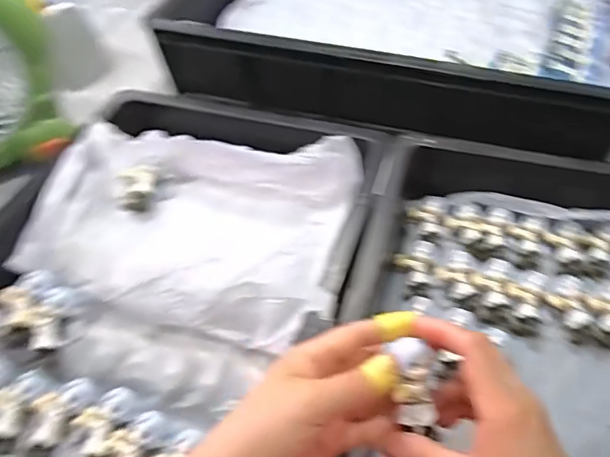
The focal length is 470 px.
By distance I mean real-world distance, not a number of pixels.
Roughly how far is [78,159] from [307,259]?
25.4cm

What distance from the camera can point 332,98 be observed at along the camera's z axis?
1.935 feet

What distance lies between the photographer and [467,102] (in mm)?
526

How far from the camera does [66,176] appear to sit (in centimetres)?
50.1

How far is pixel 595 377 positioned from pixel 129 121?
20.83 inches

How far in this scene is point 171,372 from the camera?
0.42 meters

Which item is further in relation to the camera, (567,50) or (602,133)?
(567,50)

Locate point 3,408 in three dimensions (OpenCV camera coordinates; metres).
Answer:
(-0.233, 0.144, 0.439)

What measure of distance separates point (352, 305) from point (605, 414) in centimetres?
23.7

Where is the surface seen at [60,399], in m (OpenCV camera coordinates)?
(-0.187, 0.136, 0.427)

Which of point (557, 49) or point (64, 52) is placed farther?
point (64, 52)

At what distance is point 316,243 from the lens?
1.339ft

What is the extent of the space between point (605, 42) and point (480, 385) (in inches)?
21.77

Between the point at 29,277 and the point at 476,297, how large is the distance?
0.41m

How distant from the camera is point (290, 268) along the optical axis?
402 mm

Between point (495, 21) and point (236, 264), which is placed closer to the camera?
point (236, 264)

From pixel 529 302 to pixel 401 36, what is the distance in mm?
427

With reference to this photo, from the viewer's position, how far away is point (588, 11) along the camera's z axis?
605 mm

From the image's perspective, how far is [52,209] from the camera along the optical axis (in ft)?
1.63

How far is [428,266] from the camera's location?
45.5 cm

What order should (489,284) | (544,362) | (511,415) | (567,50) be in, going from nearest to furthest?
(511,415), (544,362), (489,284), (567,50)

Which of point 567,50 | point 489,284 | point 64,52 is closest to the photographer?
point 489,284

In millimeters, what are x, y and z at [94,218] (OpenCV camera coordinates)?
(-195, -10, 508)
